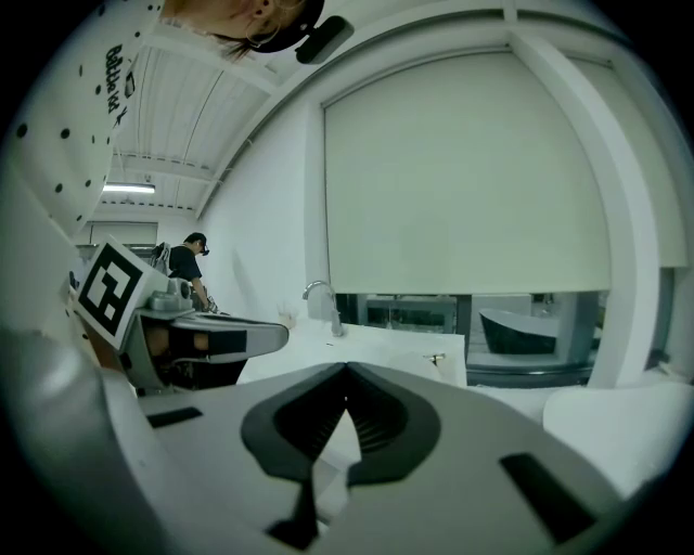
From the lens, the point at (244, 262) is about 136.6 cm away.
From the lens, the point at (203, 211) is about 272.9 cm away.
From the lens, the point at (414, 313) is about 131.0 cm away.
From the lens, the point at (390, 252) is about 80.5 cm away.
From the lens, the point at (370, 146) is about 81.9 cm away.
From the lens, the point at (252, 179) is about 129.2 cm away.
